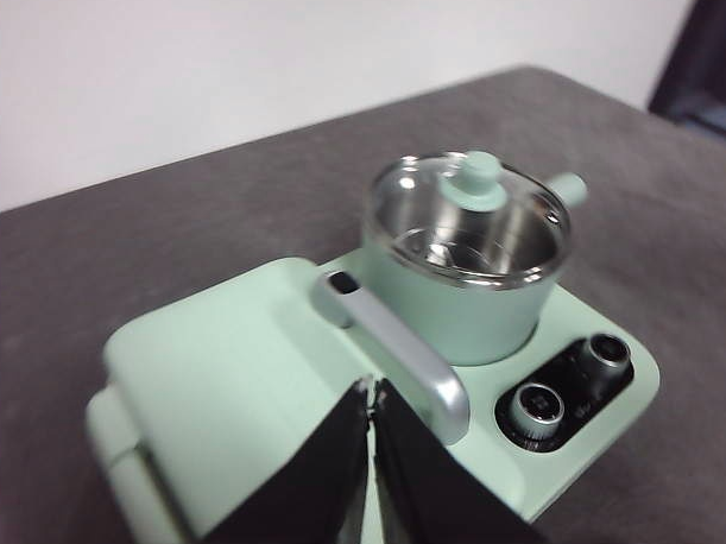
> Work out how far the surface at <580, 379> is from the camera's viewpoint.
roughly 40.8 cm
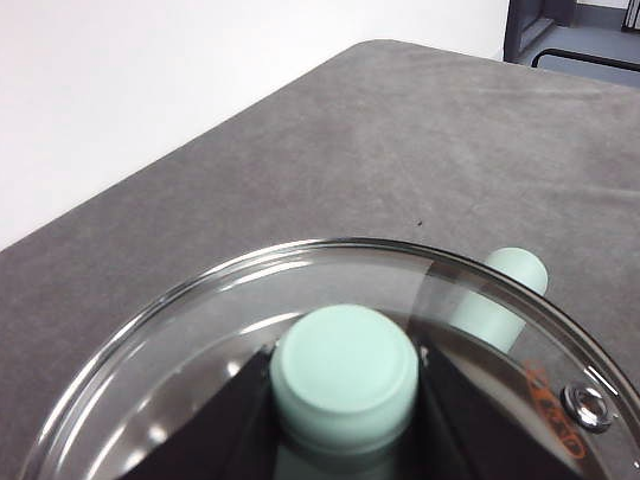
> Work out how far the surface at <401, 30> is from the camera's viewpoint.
roughly 89.2 cm
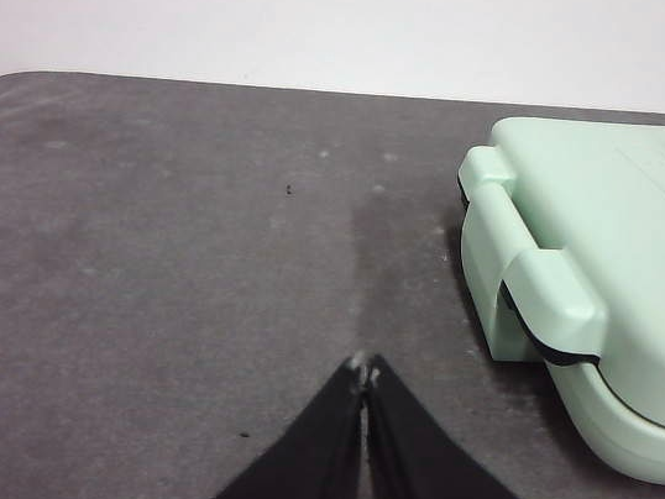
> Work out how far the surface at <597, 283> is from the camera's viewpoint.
roughly 22.7 cm
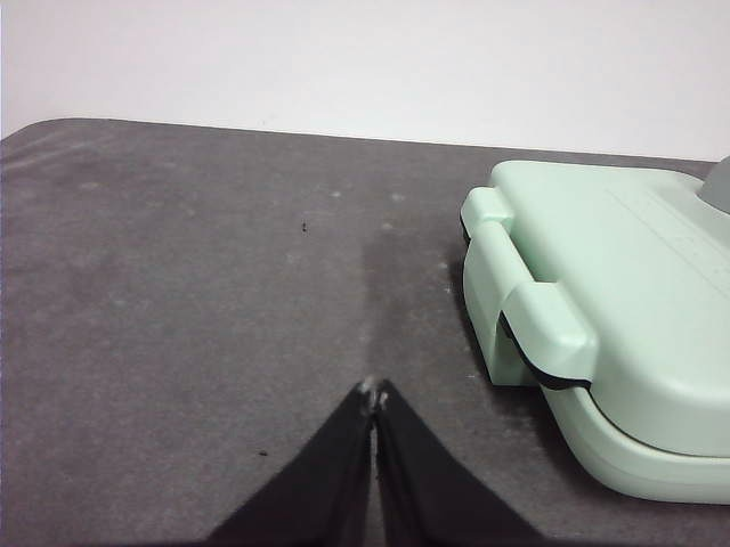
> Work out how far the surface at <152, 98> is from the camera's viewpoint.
roughly 67.1 cm
